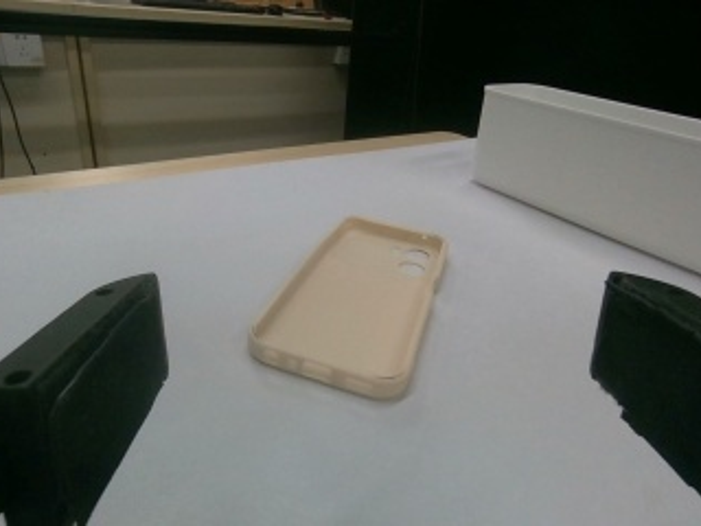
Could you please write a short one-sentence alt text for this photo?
A beige phone case lies on a white tabletop between two dark gripper fingers, with a white box behind it.
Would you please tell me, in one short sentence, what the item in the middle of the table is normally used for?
It is normally used to protect a mobile phone from knocks and scratches.
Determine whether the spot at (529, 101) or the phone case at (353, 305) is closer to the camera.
phone case at (353, 305)
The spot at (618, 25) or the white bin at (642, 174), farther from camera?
spot at (618, 25)
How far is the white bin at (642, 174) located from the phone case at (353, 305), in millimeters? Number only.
257
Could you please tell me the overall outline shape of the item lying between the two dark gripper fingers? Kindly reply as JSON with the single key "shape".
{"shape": "rounded rectangle"}
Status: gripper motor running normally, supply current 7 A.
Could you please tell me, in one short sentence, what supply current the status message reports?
The reported supply current is 7 A.
